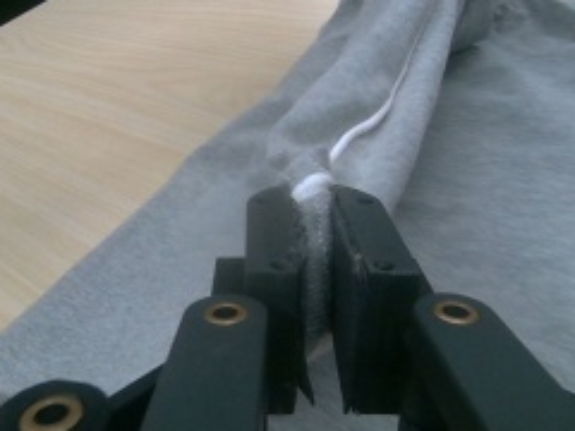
the garment near <530, 147> depth (from camera) - 260 millimeters
the garment near <530, 147>–the bench near <51, 87> distance - 345 millimeters
distance camera to the bench near <51, 87> - 401 millimeters
distance between point <68, 322> and point <336, 326> - 180 millimeters
point <106, 123> z-depth - 348 millimeters
